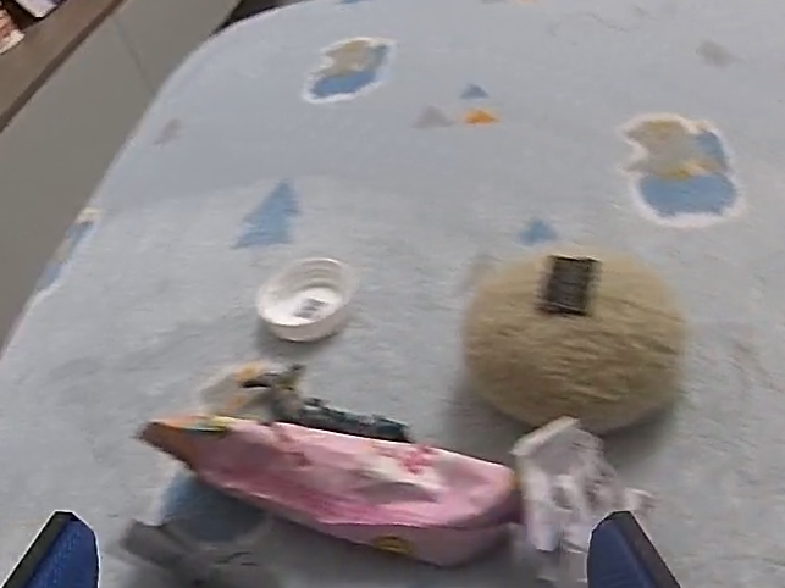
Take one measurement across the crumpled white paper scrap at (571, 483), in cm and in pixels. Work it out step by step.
Real size ≈ 4.0 cm
Edges: (525, 562), (598, 440)
Size in pixels = √((598 − 525)² + (562 − 440)²) = 142 px
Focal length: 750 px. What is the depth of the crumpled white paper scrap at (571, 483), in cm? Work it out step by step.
Distance from the camera = focal length × real size / size in pixels = 750 × 4.0 / 142 = 21.1 cm
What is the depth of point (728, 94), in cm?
34.4
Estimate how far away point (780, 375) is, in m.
0.231
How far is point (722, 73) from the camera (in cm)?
35.8
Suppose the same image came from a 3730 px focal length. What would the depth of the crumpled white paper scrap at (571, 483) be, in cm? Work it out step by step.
Distance from the camera = focal length × real size / size in pixels = 3730 × 4.0 / 142 = 105.1 cm
